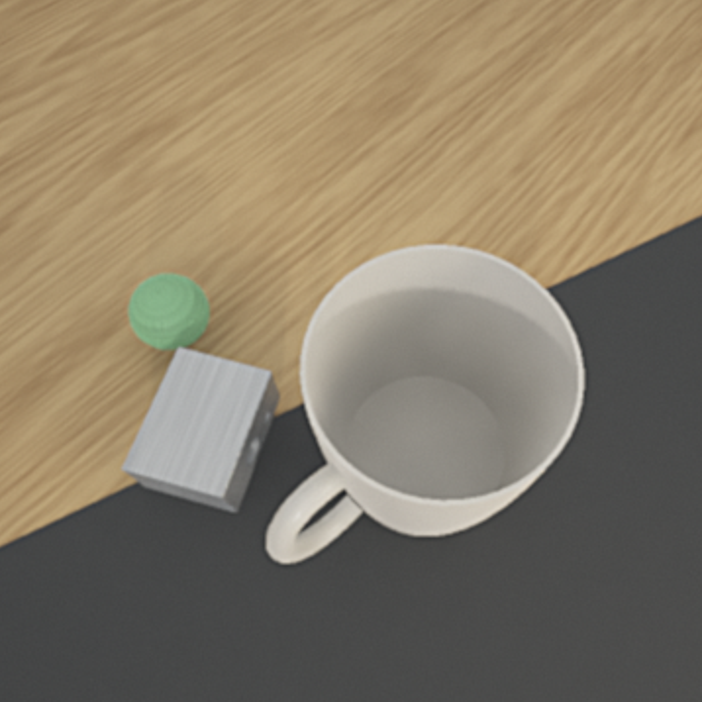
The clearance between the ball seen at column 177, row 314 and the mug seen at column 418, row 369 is 0.09m.
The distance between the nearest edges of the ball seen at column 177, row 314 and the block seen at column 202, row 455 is 0.01m.
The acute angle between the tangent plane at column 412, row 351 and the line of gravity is 7°.
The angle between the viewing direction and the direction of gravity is 25°.
